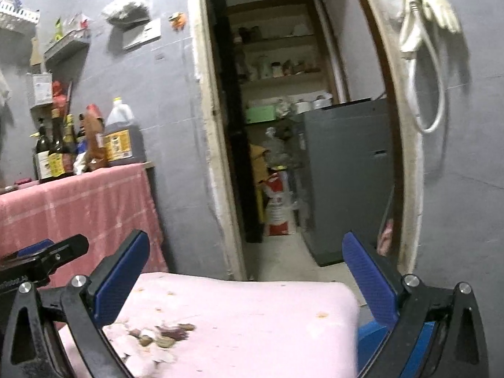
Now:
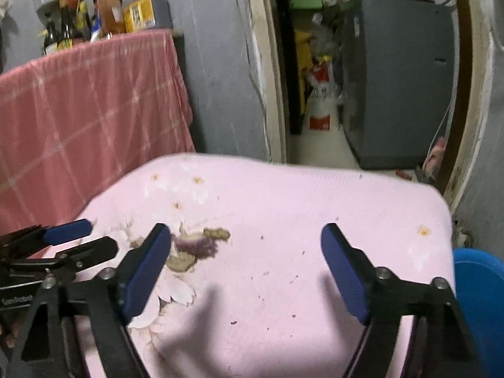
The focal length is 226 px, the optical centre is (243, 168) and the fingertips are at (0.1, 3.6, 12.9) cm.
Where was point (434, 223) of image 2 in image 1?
[333, 308]
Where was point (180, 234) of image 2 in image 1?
[163, 326]
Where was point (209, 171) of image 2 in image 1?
[178, 287]
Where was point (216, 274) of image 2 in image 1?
[187, 348]
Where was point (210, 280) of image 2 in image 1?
[184, 351]
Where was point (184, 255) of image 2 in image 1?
[167, 338]
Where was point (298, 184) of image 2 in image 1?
[241, 295]
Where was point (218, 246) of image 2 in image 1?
[188, 334]
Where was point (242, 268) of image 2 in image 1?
[203, 344]
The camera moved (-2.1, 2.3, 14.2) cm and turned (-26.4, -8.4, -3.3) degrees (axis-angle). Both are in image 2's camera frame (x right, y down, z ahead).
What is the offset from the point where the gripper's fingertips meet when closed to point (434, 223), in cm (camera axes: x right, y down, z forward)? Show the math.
Same point in image 1: (333, 308)
Lens distortion: too large to triangulate
Depth by eye ≈ 15.0 cm
Right of the camera ≈ 17.9 cm
Down from the camera ≈ 5.2 cm
Offset = (right, down, depth) - fingertips = (17.9, 5.2, 15.0) - (0.1, 3.6, 12.9) = (17.8, 1.6, 2.1) cm
Between the fingers? no
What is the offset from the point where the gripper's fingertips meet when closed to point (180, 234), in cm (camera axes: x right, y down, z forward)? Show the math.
Same point in image 1: (163, 326)
Lens distortion: too large to triangulate
Depth by eye ≈ 21.9 cm
Right of the camera ≈ -6.5 cm
Down from the camera ≈ 6.8 cm
Offset = (right, down, depth) - fingertips = (-6.5, 6.8, 21.9) - (0.1, 3.6, 12.9) = (-6.6, 3.2, 9.0) cm
Between the fingers? no
